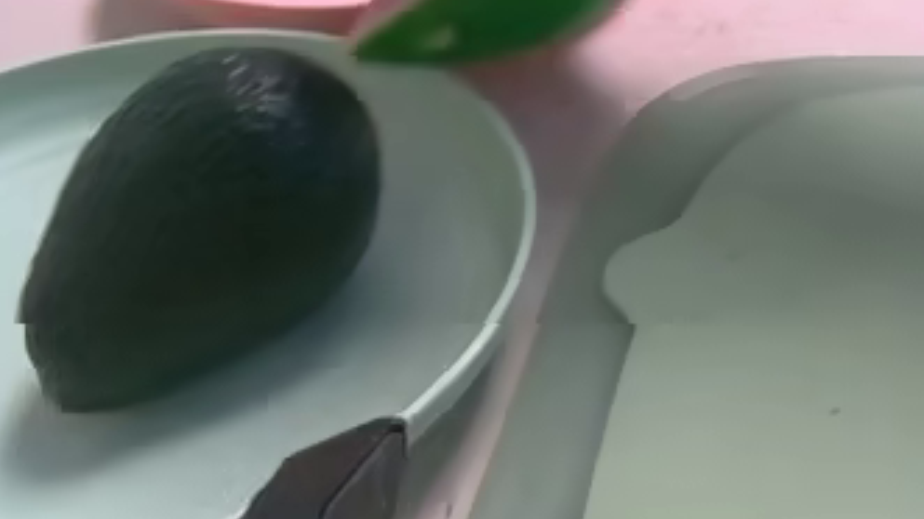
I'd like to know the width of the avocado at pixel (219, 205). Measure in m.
0.055 m.

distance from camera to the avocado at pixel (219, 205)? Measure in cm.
22.0 cm.

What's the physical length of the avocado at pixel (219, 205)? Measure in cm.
8.2 cm.

